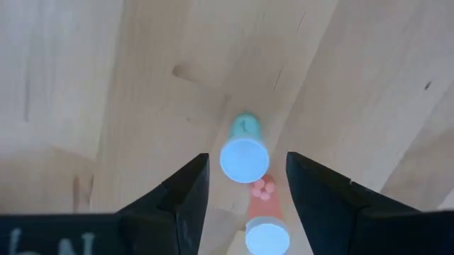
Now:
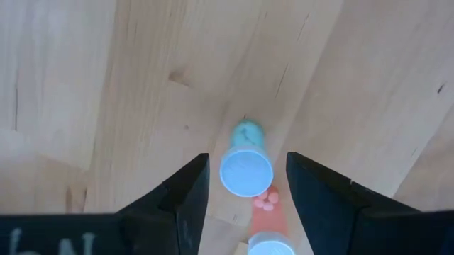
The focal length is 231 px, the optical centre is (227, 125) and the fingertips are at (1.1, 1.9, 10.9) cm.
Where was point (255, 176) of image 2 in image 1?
[252, 164]
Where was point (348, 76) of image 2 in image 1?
[341, 73]
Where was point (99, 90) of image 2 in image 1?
[106, 85]
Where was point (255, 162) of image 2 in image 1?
[252, 150]
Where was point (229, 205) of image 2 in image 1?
[228, 195]
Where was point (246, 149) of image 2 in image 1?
[245, 138]
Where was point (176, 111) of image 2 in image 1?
[179, 105]
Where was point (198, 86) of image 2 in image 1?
[200, 81]
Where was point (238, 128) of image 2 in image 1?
[238, 120]
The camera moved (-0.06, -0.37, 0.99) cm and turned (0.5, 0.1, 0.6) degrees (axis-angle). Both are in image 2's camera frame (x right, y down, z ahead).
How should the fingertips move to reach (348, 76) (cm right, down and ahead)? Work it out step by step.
In image 1: (341, 73)
Lens distortion: small
With the camera's turn undone = (341, 73) rotated by (-0.5, -0.1, -0.6) degrees = (340, 74)
Shift in x = 340 - 348 = -8 px, too small to triangulate
Estimated depth ~ 15.0 cm
Right of the camera ~ 8.0 cm
Down from the camera ~ -3.3 cm
From the fingertips = (right, down, depth) - fingertips = (8.0, -3.3, 15.0) - (1.1, 1.9, 10.9) = (6.9, -5.2, 4.1) cm
Between the fingers? no
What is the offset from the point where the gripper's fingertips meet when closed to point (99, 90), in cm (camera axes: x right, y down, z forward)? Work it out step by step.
In image 1: (106, 85)
Lens distortion: small
With the camera's turn undone = (106, 85) rotated by (-0.5, -0.1, -0.6) degrees = (105, 88)
Shift in x = 105 - 99 = 6 px, too small to triangulate
Estimated depth ~ 17.0 cm
Right of the camera = (x - centre x) * depth / focal length = (99 - 227) * 17.0 / 231 = -9.4 cm
Down from the camera = (y - centre y) * depth / focal length = (90 - 125) * 17.0 / 231 = -2.6 cm
From the fingertips = (right, down, depth) - fingertips = (-9.4, -2.6, 17.0) - (1.1, 1.9, 10.9) = (-10.5, -4.5, 6.1) cm
Between the fingers? no
